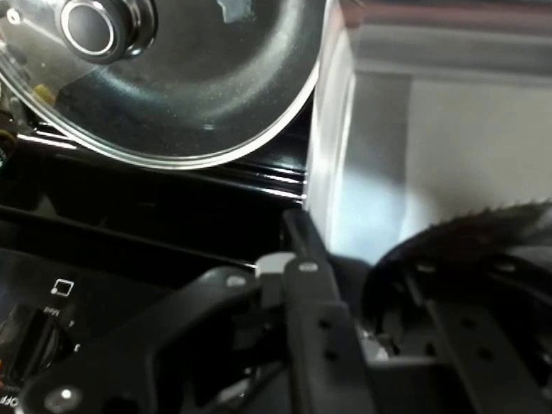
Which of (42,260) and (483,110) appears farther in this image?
(42,260)

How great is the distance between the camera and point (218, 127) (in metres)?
0.412

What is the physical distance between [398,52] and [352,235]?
44 millimetres

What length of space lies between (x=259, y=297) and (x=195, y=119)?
1.045ft

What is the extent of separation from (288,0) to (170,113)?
0.149m

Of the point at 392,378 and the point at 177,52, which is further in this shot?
the point at 177,52

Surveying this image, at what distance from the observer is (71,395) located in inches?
3.28

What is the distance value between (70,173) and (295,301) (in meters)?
0.459

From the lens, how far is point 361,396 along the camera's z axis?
79 mm

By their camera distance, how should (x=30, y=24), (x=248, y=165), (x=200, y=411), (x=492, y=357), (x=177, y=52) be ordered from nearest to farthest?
(x=492, y=357) → (x=200, y=411) → (x=177, y=52) → (x=30, y=24) → (x=248, y=165)

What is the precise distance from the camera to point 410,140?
117 mm

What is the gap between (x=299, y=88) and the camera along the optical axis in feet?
1.158

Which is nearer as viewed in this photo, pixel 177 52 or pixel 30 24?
pixel 177 52

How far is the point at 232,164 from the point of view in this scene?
48.5 cm

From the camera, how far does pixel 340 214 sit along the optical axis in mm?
126

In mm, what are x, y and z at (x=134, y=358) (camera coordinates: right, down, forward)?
(-26, 28, 93)

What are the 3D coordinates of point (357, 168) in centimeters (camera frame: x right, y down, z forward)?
(1.8, -0.9, 12.0)

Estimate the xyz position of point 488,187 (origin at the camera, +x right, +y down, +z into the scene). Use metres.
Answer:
(0.047, -0.004, 0.122)

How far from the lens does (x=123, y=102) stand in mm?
422

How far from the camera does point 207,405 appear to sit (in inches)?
4.50

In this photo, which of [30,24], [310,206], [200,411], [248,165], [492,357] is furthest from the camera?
[248,165]

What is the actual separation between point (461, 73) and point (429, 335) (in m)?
0.054
